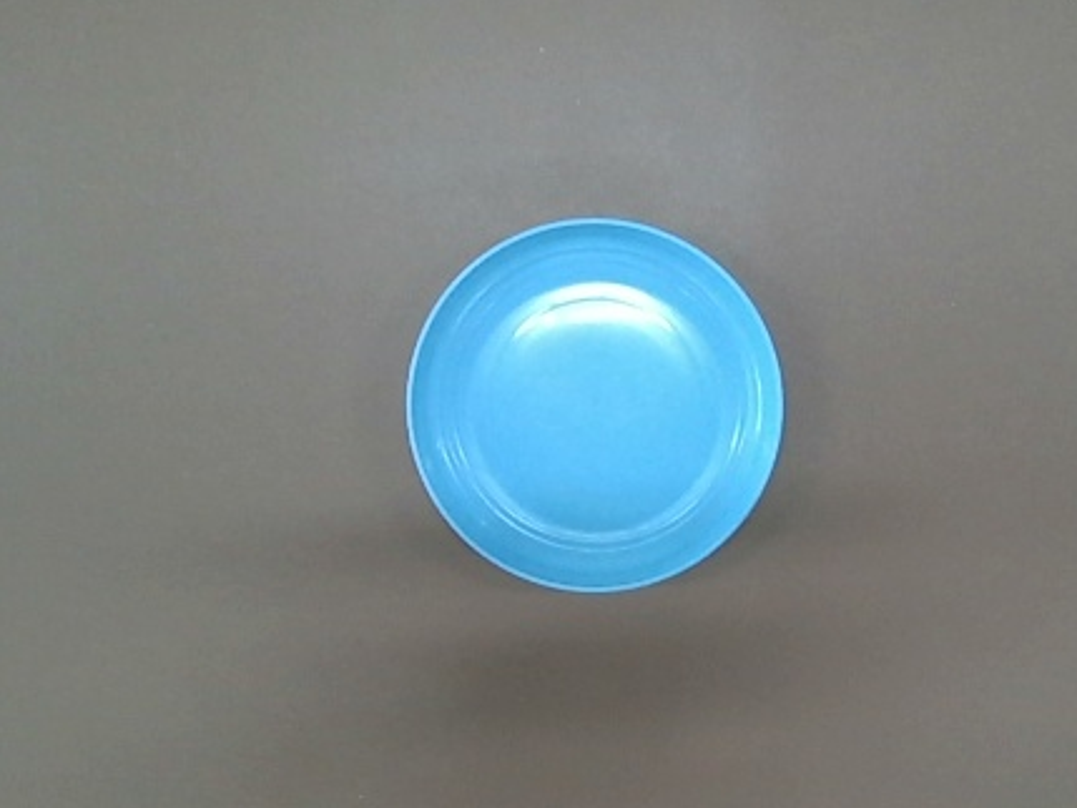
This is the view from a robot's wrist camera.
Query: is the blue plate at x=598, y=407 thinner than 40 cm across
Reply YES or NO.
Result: YES
